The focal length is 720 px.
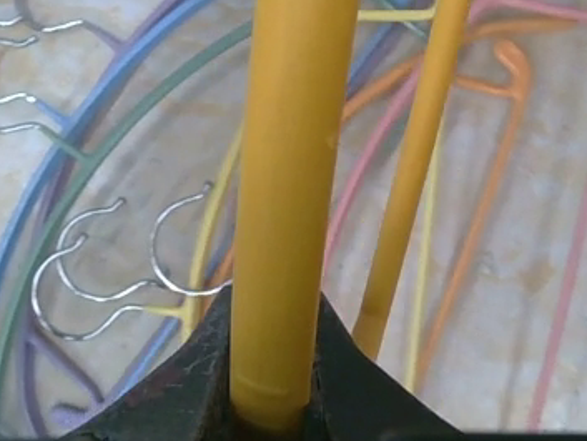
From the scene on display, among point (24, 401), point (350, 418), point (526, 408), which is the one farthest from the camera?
point (24, 401)

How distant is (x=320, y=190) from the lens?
7.5 centimetres

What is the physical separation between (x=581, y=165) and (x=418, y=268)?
0.099m

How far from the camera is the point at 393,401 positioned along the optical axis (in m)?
0.087

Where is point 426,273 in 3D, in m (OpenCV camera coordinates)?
(0.069, 0.027, 0.374)

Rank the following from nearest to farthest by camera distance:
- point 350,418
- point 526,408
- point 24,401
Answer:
point 350,418 → point 526,408 → point 24,401

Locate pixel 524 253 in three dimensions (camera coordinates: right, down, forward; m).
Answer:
(0.119, 0.017, 0.368)

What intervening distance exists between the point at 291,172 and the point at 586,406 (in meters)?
0.335

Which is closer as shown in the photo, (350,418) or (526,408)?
(350,418)

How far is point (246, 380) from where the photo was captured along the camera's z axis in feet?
0.281

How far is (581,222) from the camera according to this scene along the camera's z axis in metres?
0.363

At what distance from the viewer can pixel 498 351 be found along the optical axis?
366mm

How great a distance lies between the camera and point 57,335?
15.76 inches

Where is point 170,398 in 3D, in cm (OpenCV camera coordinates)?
(-1.5, 2.2, 8.8)

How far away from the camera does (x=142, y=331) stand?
0.395m

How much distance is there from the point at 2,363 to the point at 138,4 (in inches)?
8.53

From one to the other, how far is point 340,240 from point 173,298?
0.315 ft

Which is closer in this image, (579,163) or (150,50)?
(579,163)

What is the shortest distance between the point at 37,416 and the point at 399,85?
0.268 m

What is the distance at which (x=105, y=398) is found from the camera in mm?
395

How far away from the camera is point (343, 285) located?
38.0cm

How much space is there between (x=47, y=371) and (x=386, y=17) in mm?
264

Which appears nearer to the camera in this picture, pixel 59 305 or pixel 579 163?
pixel 579 163
